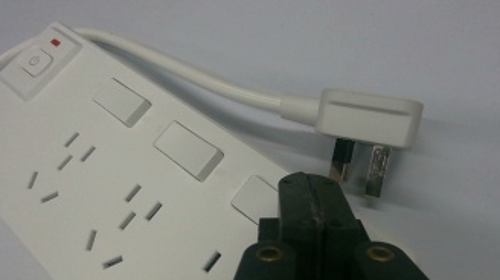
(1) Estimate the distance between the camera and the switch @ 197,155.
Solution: 12.8 centimeters
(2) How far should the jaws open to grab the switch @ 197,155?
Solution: 1.3 centimeters
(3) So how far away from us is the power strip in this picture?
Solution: 12.9 centimeters
